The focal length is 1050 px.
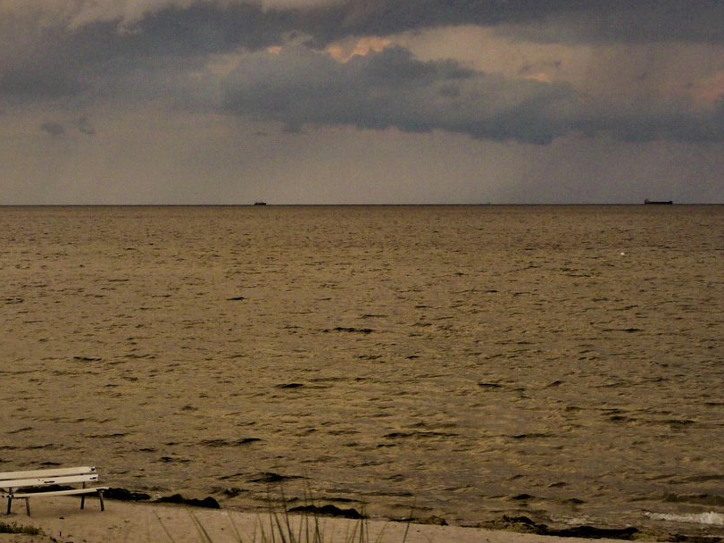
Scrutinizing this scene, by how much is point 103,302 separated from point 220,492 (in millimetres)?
49380

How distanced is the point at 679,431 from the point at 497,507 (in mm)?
10144

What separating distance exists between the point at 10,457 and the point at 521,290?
60.2 m

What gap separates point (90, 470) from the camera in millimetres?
18879

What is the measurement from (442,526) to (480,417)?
41.1 ft

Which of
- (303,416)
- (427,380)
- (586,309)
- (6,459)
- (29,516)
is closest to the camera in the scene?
(29,516)

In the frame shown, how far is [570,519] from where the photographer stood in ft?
69.5

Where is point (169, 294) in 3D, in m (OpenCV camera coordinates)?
(-14.18, 1.71, 76.80)

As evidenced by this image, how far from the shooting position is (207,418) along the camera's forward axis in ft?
102

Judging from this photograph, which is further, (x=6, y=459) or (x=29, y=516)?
(x=6, y=459)

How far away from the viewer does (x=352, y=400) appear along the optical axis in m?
34.5

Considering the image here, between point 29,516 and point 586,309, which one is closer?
point 29,516

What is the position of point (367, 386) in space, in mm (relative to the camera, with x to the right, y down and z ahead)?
(131, 3980, 37414)

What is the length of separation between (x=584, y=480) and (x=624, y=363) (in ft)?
65.4

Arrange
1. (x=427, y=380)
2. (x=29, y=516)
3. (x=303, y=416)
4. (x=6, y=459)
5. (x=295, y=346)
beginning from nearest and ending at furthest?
(x=29, y=516) → (x=6, y=459) → (x=303, y=416) → (x=427, y=380) → (x=295, y=346)

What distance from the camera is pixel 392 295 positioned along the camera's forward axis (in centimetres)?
7806

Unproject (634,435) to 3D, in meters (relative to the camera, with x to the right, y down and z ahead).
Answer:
(7.19, 4.33, 29.57)

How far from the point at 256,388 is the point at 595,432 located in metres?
12.0

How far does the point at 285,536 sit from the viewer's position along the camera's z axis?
508 centimetres

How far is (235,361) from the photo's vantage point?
142 ft

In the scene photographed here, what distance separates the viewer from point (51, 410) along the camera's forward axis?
104 ft

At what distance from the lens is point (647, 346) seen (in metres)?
49.3

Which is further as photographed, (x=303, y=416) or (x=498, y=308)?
(x=498, y=308)
